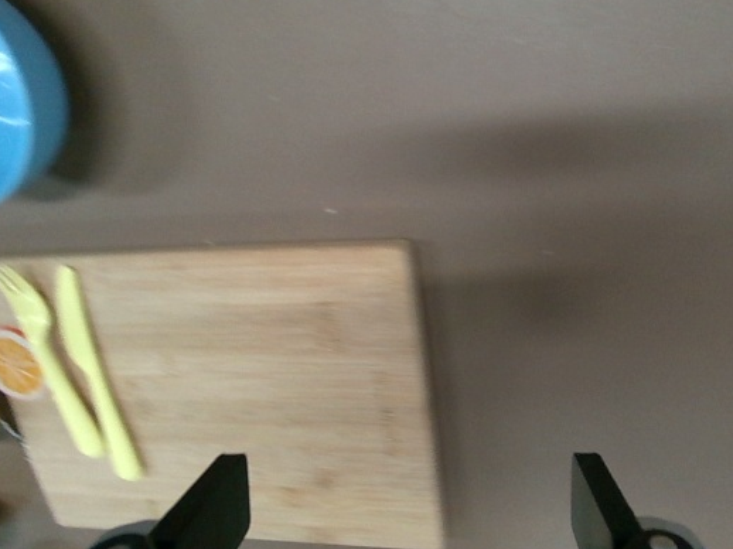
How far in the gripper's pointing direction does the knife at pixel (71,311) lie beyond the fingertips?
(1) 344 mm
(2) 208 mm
2
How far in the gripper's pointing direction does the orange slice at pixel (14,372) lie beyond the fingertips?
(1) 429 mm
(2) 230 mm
2
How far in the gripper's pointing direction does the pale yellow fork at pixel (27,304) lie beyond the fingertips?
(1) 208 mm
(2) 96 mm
1
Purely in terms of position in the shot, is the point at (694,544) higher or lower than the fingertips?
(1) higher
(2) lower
2
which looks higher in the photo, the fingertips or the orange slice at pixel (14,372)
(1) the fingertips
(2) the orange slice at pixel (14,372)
2
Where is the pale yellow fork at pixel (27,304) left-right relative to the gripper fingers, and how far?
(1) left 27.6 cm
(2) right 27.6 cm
1
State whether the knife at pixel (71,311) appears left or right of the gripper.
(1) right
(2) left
2
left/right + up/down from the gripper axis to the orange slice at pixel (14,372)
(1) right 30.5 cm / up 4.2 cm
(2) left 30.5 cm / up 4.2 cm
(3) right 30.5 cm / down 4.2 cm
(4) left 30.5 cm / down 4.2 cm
4
